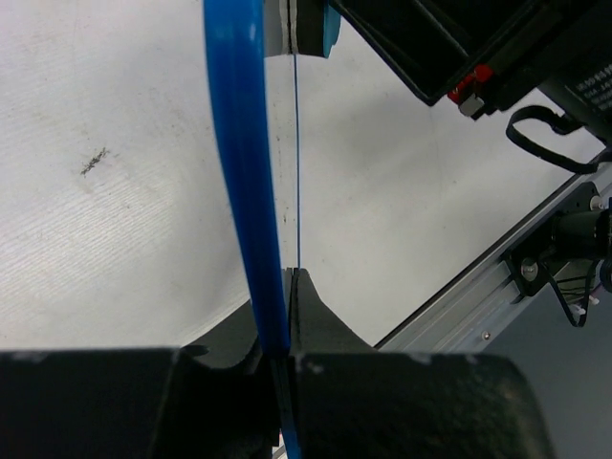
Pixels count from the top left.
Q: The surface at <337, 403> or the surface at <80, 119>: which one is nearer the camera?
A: surface at <337, 403>
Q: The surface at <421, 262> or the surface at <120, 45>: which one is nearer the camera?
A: surface at <120, 45>
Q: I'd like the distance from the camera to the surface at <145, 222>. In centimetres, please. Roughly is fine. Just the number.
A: 32
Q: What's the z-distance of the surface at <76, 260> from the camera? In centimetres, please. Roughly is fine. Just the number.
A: 30
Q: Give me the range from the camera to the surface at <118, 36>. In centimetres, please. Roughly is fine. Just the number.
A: 32
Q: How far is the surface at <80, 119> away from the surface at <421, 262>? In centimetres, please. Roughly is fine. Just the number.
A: 36
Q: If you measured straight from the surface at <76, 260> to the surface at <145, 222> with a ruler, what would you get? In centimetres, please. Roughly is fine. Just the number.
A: 6
